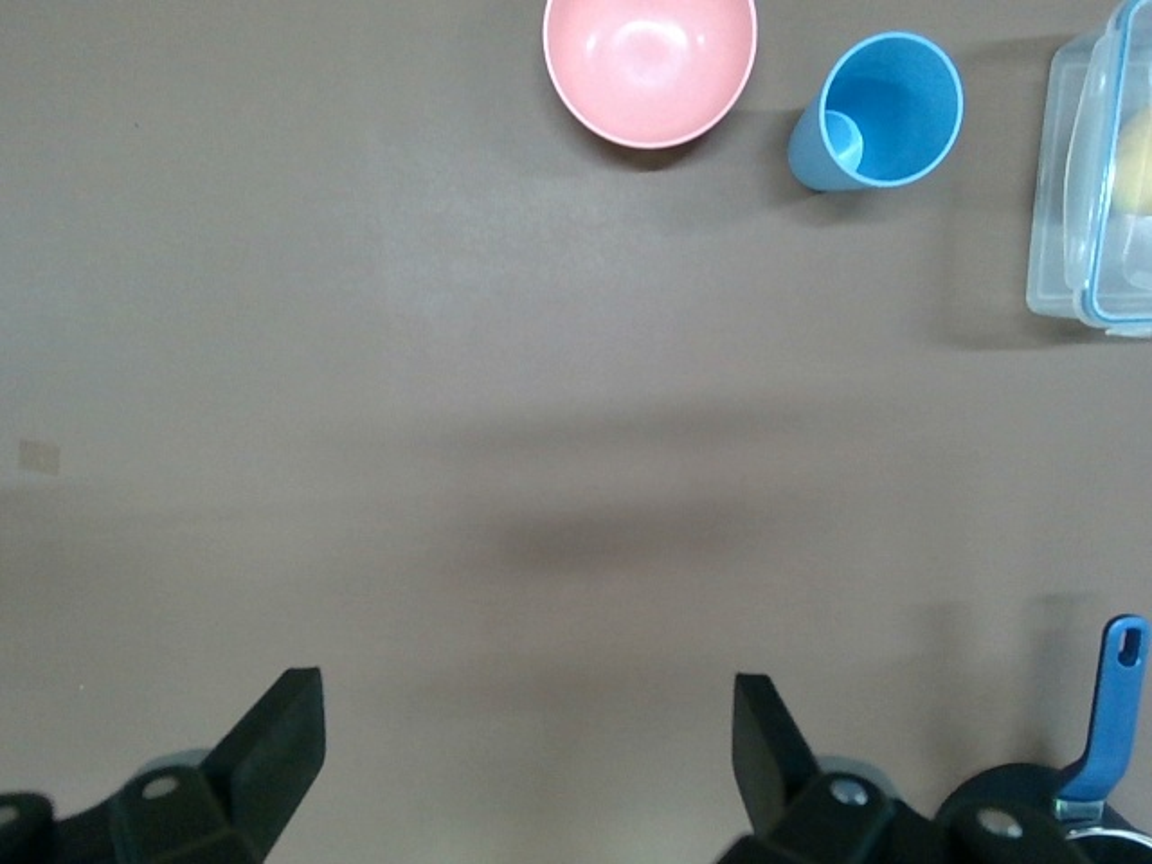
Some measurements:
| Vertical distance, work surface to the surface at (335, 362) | 0 mm. |
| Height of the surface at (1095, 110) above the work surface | 60 mm. |
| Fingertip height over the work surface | 375 mm. |
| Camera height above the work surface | 525 mm. |
